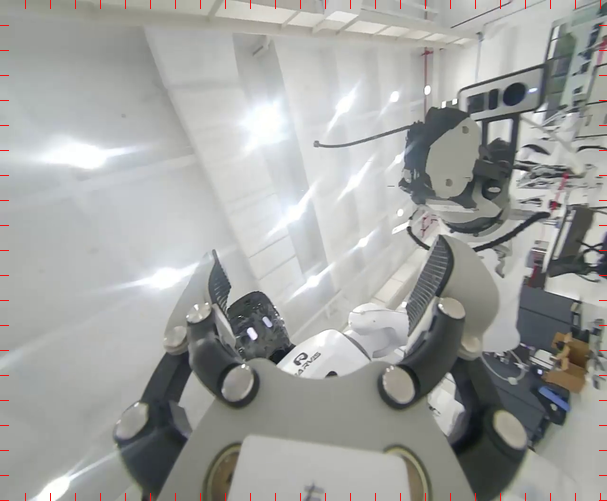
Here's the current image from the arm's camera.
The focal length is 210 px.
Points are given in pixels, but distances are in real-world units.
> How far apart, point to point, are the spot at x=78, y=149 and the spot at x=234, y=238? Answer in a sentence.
The real-world distance between the spot at x=78, y=149 and the spot at x=234, y=238 is approximately 5.4 ft.
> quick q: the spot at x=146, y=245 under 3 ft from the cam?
Nope
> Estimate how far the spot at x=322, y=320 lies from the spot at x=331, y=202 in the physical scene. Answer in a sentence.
From the spot at x=331, y=202 to the spot at x=322, y=320 it is 8.5 ft.
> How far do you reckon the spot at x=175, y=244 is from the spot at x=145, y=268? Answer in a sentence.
The distance of the spot at x=175, y=244 from the spot at x=145, y=268 is about 1.3 ft.
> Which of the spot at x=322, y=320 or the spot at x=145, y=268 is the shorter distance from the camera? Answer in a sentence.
Depth-wise, of the spot at x=322, y=320 and the spot at x=145, y=268, the nearer is the spot at x=145, y=268.
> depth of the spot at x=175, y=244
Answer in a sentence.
The spot at x=175, y=244 appears at a camera distance of 8.3 ft.
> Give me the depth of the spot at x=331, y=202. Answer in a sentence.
The camera sees the spot at x=331, y=202 at a depth of 13.8 ft.
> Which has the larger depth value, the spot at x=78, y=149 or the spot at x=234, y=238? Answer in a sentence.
Comparing how far the spot at x=78, y=149 and the spot at x=234, y=238 are from the camera, the farther is the spot at x=234, y=238.
